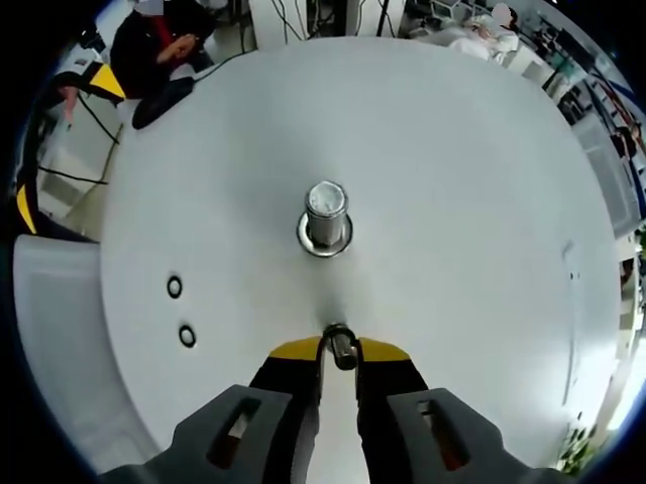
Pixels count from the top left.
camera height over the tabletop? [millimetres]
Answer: 146 millimetres
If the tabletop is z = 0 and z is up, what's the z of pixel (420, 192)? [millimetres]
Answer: 0 millimetres
